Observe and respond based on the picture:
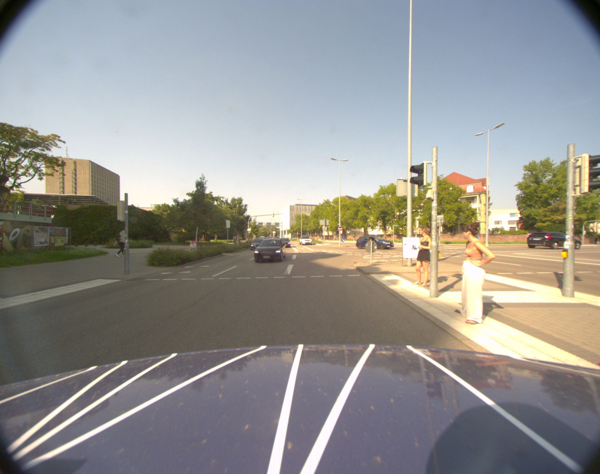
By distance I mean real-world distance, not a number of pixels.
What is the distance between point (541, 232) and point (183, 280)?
84.2 m

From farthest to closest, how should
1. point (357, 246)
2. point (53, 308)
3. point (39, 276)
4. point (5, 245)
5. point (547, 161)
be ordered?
1. point (547, 161)
2. point (357, 246)
3. point (5, 245)
4. point (39, 276)
5. point (53, 308)

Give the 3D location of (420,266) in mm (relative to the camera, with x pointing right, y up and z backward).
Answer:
(3311, -762, -5854)

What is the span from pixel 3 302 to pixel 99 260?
9345mm

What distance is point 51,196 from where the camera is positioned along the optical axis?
44.1 metres

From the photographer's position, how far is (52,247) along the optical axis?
14970 mm

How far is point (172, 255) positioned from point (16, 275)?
5504mm

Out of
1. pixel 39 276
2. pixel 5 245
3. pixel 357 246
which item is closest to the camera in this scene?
pixel 39 276

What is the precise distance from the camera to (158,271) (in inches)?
421

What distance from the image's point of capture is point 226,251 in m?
21.2

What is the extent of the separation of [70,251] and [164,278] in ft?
40.2

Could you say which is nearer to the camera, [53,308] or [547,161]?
[53,308]

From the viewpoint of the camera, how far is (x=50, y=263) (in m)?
11.4

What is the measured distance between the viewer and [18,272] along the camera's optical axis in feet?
30.3

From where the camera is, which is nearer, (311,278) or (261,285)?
(261,285)

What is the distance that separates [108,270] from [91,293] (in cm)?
466

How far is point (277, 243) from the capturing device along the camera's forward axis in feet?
47.8

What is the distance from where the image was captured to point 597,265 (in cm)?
992

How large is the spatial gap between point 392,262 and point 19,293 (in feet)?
50.2

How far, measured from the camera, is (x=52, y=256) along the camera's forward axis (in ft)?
41.3

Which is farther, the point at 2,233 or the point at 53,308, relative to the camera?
the point at 2,233

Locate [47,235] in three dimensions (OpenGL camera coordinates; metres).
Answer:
(-16.64, 0.26, -13.81)

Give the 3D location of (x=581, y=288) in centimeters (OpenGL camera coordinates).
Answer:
(802, -142, -602)
